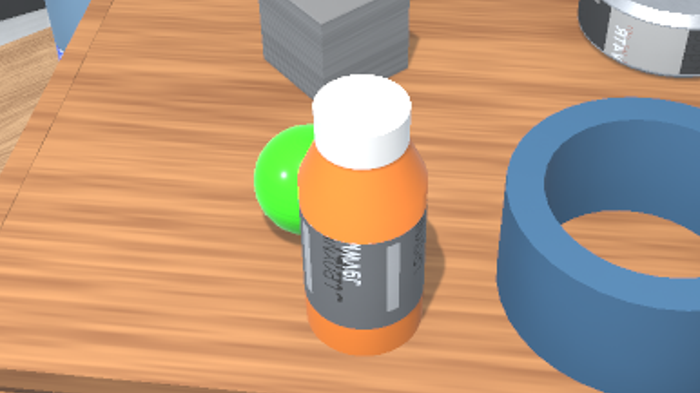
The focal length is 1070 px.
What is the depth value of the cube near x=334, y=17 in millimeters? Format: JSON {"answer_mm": 443}
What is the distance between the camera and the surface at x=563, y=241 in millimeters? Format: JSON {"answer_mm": 352}
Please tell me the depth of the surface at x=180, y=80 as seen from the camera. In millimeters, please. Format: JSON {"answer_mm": 491}
